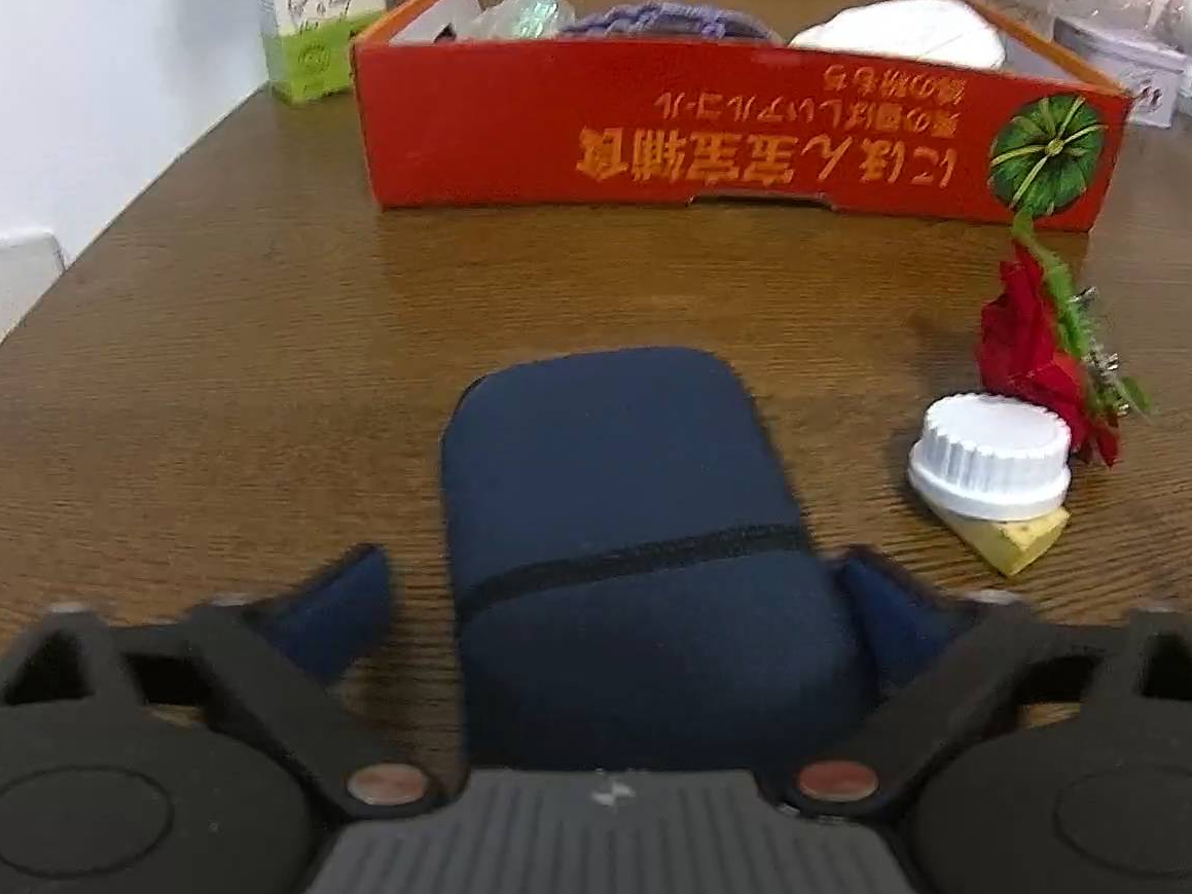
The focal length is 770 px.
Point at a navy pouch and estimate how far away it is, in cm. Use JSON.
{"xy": [619, 508], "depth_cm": 14.5}
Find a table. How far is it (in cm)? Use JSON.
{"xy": [207, 355], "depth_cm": 23.1}
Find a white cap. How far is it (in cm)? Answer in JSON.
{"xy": [989, 458], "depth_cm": 15.7}
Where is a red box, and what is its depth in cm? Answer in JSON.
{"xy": [722, 148], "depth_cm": 28.9}
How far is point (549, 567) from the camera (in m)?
0.134
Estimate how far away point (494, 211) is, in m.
0.304
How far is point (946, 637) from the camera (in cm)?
9.9
